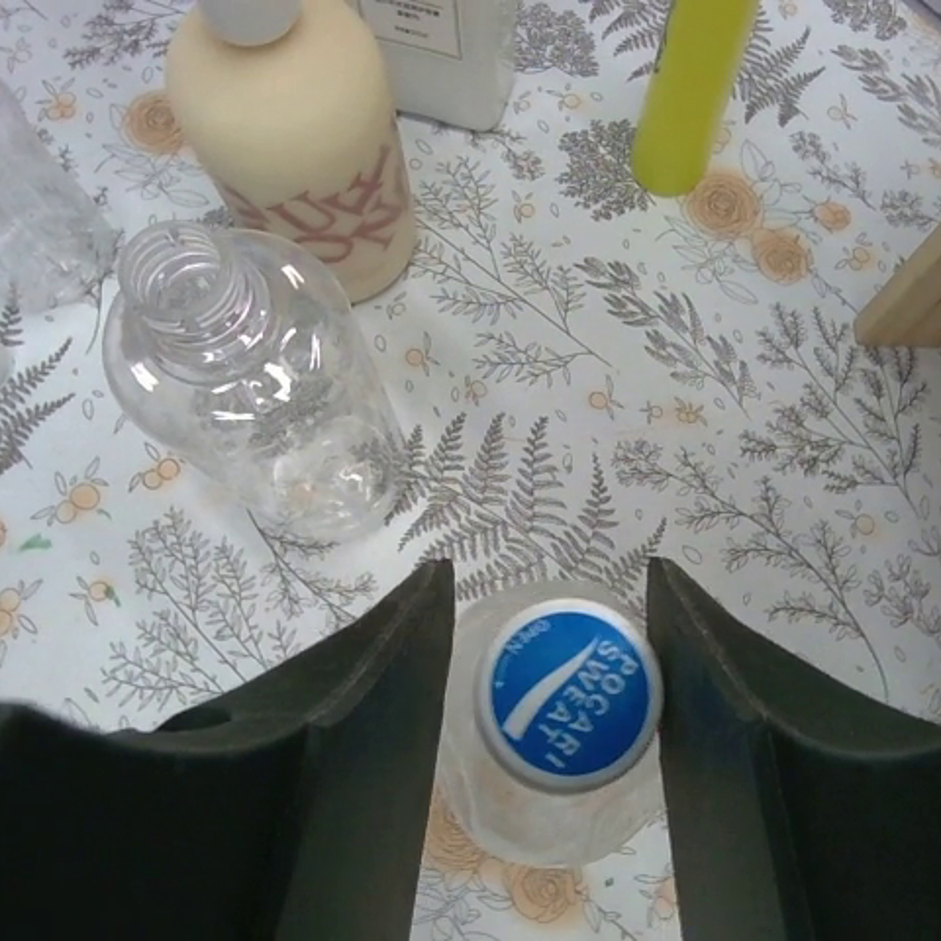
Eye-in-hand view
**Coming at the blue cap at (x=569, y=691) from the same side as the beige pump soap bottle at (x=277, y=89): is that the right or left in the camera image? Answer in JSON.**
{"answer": "left"}

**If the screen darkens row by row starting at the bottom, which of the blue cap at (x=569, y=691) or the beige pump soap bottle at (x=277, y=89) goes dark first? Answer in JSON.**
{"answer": "the blue cap"}

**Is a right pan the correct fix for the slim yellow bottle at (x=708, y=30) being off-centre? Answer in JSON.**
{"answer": "yes"}

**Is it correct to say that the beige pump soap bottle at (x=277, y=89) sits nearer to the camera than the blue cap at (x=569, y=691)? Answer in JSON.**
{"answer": "no"}

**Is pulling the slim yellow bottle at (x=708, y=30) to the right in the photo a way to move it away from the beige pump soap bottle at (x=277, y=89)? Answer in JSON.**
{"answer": "yes"}

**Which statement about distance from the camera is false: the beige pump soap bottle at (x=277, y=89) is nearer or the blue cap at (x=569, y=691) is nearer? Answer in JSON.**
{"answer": "the beige pump soap bottle is nearer"}

